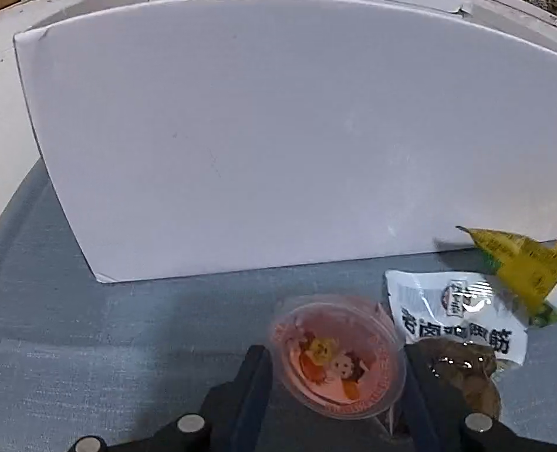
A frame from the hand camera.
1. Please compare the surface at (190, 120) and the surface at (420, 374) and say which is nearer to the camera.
the surface at (420, 374)
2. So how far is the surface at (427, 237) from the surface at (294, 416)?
around 10.9 centimetres
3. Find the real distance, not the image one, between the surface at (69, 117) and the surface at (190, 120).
around 4.3 centimetres
